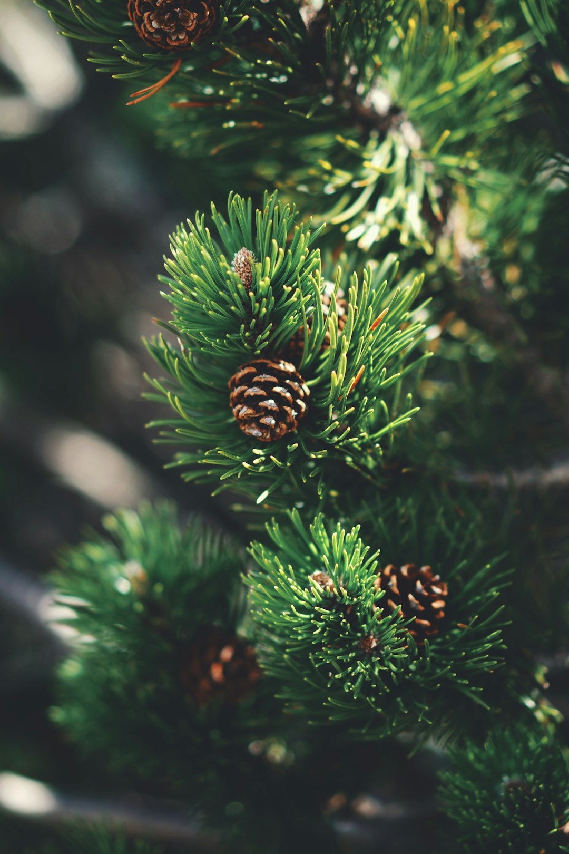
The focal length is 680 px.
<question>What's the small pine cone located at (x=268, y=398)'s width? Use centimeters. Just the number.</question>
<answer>3.9</answer>
